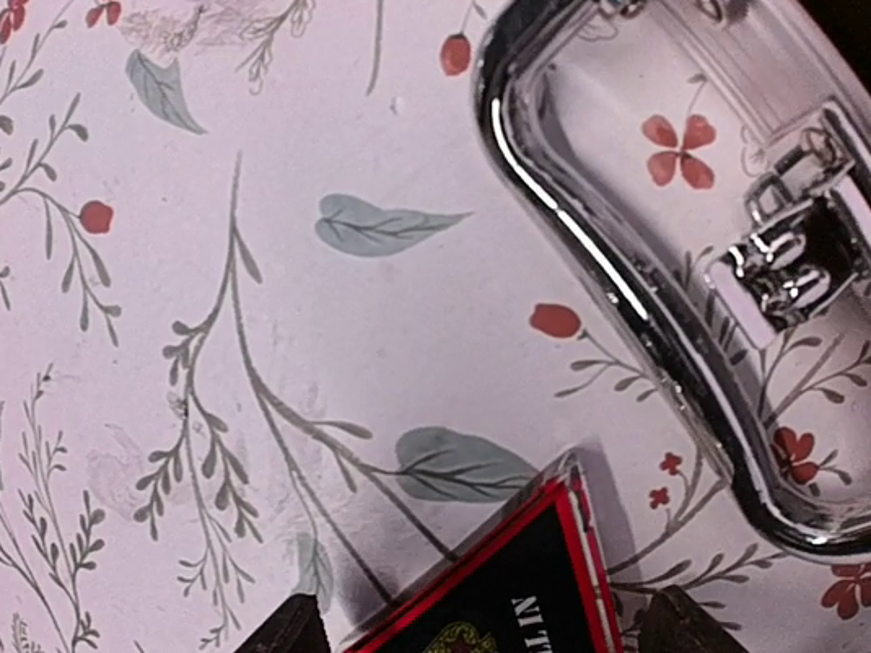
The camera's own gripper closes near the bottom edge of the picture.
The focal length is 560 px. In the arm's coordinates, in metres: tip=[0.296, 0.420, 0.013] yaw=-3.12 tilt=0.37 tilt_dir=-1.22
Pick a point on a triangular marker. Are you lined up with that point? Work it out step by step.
Triangular marker: at (503, 640)
Going straight down, the gripper lands at: (483, 622)
Error right in the picture ≈ 0.004 m
Error up in the picture ≈ -0.002 m
Picture right, in the arm's axes = (cos(yaw), sin(yaw)) = (cos(-3.12), sin(-3.12)) = (-1.000, -0.022)
Picture up, in the arm's axes = (-sin(yaw), cos(yaw)) = (0.022, -1.000)
Move = error right * picture right + error up * picture up = 0.004 * (-1.000, -0.022) + (-0.002) * (0.022, -1.000) = (-0.004, 0.002) m
Target = tip + move = (0.296, 0.420) + (-0.004, 0.002) = (0.292, 0.422) m
Length of the move = sqrt((-0.004)^2 + 0.002^2) = 0.004 m
Lined up (within 0.02 m)? 0.004 < 0.02, so yes
